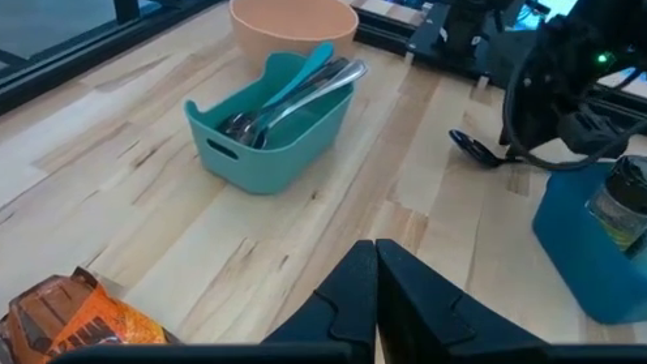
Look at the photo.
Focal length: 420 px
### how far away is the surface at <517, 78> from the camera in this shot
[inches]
14.0 in

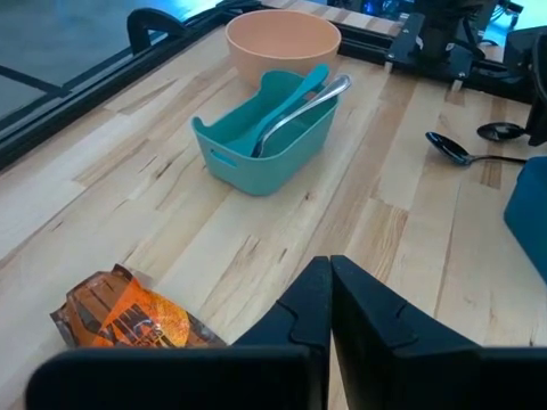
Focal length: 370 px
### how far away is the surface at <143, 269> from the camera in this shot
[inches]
12.8 in

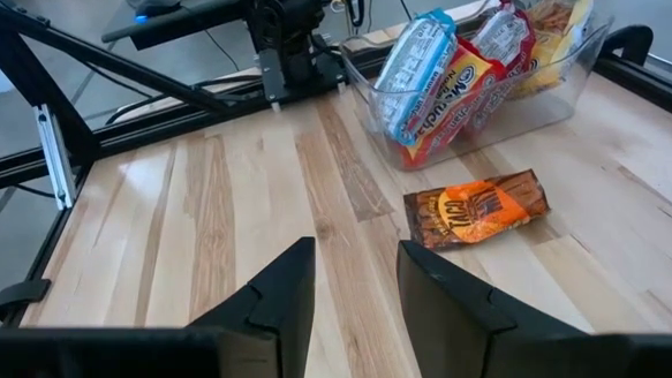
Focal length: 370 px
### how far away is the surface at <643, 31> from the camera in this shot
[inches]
19.2 in

